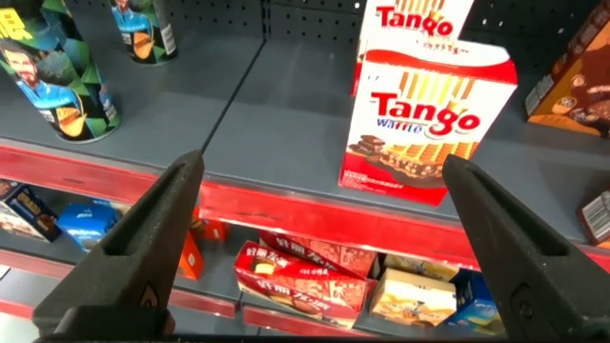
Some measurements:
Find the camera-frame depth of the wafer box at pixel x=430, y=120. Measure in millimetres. I'd say 233 millimetres.
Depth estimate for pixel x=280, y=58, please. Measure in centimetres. Its depth is about 47.2 centimetres.
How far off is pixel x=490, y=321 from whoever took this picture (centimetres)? I'd say 59.4 centimetres.
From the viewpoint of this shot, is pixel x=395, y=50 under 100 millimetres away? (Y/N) N.
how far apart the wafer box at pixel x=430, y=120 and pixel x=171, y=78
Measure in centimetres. I get 34.9 centimetres.
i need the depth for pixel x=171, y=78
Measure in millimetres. Its depth is about 426 millimetres.
